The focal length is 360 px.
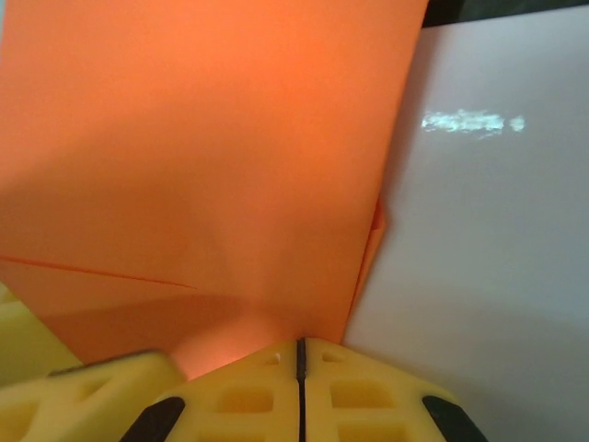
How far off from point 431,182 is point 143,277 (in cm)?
7.4

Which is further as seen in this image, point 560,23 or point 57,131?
point 57,131

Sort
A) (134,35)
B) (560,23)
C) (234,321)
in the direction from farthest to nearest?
(234,321), (134,35), (560,23)

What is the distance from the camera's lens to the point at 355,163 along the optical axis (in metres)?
0.07

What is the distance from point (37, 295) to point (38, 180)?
0.106ft

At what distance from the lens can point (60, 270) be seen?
9.3cm

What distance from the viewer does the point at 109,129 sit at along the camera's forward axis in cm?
8.0

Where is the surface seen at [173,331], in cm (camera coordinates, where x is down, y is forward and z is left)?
(3.0, 10.2, 3.4)

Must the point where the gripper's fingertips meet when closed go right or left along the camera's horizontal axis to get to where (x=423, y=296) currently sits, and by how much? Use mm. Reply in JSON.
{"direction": "right", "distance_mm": 24}

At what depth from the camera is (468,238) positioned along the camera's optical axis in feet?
0.21

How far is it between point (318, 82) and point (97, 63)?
4.8cm

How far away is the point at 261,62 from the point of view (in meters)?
0.07

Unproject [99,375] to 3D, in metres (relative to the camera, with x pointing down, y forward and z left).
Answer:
(0.030, 0.072, 0.039)

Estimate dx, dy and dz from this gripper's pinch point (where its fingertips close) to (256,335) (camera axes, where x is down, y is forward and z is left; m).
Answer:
(-0.005, 0.004, 0.012)

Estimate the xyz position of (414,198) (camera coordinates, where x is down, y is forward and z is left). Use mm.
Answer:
(-5, 68, -22)

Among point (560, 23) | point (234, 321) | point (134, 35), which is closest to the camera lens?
point (560, 23)

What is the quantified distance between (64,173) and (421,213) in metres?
0.08

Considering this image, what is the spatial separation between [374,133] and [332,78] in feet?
0.04

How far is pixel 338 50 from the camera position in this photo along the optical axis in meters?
0.06

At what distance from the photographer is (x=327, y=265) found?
0.08 metres

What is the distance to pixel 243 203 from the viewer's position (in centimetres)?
8.2

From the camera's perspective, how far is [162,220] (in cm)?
8.8

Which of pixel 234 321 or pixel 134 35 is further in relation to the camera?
pixel 234 321

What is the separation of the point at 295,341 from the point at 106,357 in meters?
0.06

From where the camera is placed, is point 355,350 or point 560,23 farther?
point 355,350

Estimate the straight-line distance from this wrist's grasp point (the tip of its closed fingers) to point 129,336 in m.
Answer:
0.05
